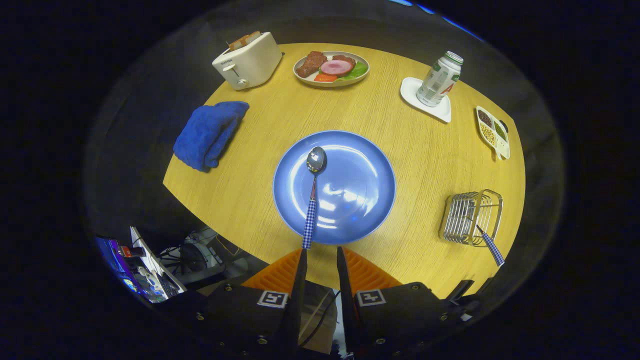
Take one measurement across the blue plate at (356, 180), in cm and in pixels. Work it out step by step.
Real size ~ 20.8 cm
Edge pixels: (273, 187), (395, 187)
Size in pixels = 395 - 273 = 122 px
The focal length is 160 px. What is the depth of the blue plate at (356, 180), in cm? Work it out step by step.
Distance = focal length * real size / size in pixels = 160 * 20.8 / 122 = 27.3 cm
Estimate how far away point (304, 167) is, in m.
0.29
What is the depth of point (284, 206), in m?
0.27
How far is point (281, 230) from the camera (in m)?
0.28
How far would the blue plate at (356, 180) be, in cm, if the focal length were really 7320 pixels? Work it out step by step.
Distance = focal length * real size / size in pixels = 7320 * 20.8 / 122 = 1248.0 cm
